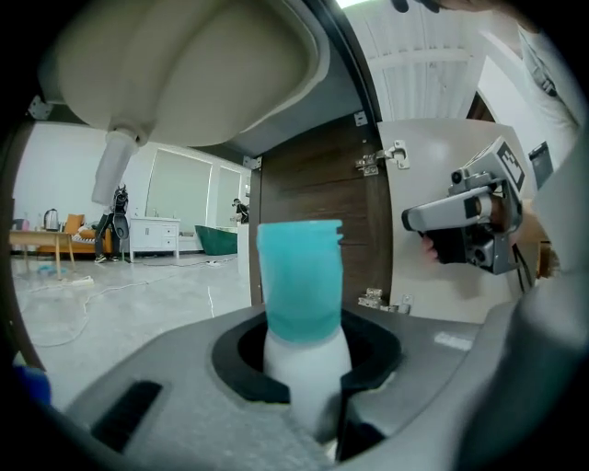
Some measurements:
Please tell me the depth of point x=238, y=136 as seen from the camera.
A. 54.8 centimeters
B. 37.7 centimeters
B
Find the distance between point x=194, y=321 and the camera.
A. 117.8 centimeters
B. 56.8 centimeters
B
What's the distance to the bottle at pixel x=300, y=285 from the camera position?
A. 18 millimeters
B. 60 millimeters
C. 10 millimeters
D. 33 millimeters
B
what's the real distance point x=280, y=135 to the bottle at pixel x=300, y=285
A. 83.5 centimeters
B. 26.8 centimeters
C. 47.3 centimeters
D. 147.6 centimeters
C
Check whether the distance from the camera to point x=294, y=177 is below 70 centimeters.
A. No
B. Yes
B
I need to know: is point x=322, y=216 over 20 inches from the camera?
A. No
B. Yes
A
